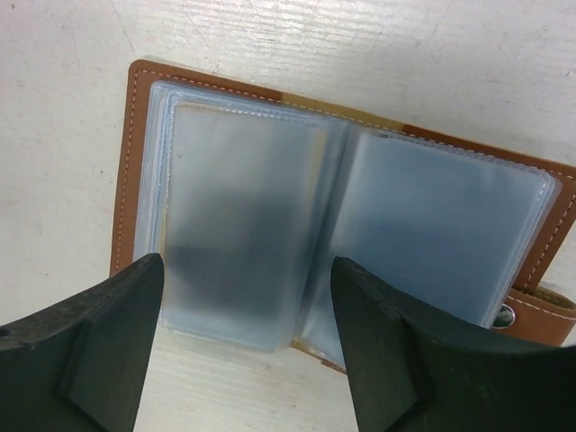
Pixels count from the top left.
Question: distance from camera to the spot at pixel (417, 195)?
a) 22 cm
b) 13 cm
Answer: b

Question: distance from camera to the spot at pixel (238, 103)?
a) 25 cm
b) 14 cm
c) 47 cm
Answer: b

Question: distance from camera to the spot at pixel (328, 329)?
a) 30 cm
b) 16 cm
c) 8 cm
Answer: b

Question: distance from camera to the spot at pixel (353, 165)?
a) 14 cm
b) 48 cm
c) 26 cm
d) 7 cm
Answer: a

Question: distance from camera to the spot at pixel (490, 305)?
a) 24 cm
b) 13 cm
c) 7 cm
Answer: b

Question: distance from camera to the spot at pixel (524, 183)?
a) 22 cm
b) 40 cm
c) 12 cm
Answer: c

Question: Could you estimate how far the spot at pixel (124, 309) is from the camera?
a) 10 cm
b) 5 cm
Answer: a

